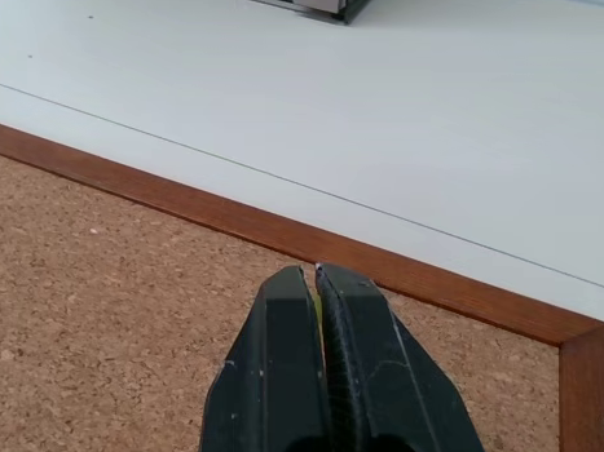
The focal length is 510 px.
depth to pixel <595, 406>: 15.8 cm
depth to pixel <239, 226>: 19.8 cm
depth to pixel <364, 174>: 25.6 cm
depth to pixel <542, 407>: 15.8 cm
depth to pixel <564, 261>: 22.7 cm
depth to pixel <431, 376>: 6.7 cm
